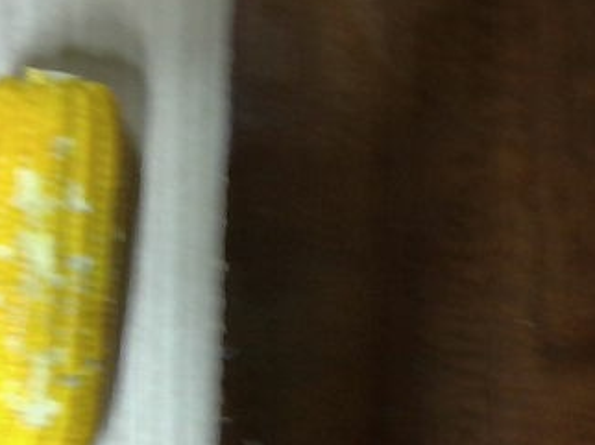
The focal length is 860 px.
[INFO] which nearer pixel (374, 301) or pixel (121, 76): Pixel (374, 301)
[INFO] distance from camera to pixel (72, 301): 29.1 cm
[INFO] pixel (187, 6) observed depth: 32.0 cm
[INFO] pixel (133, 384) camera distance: 35.3 cm
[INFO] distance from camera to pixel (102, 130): 28.5 cm
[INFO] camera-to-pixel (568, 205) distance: 23.8 cm
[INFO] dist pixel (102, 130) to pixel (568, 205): 15.0 cm
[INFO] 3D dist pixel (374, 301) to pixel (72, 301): 10.9 cm
